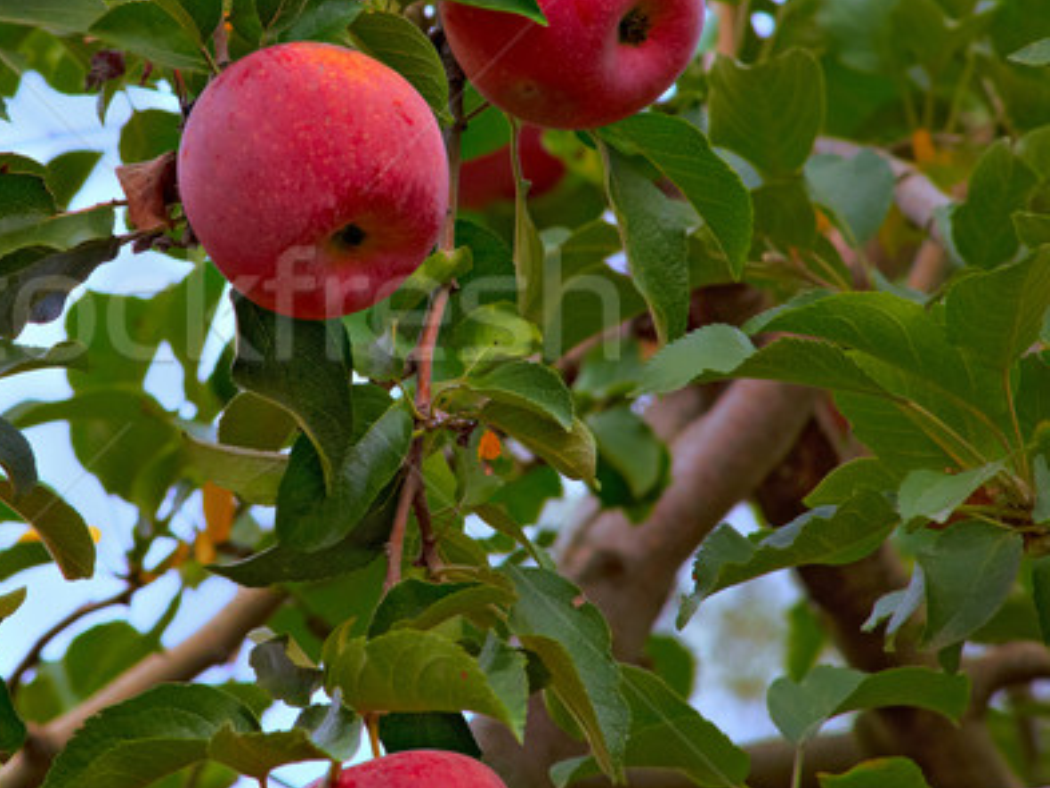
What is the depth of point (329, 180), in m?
2.17
